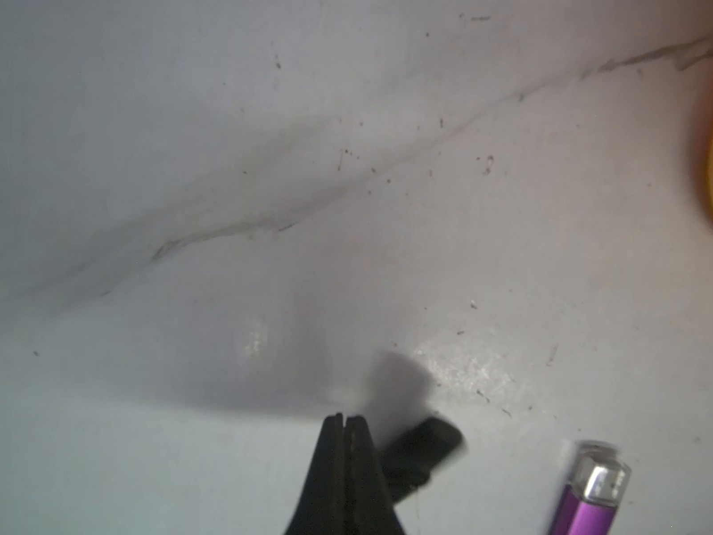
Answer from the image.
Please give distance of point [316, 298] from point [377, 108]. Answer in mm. They're about 61 mm apart.
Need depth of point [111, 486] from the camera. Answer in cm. Approximately 11.8 cm.
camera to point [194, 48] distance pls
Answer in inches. Depth: 3.4 in.
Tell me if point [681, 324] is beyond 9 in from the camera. No.
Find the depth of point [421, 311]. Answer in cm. The depth is 10.6 cm.
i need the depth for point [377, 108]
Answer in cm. 9.2 cm or so.
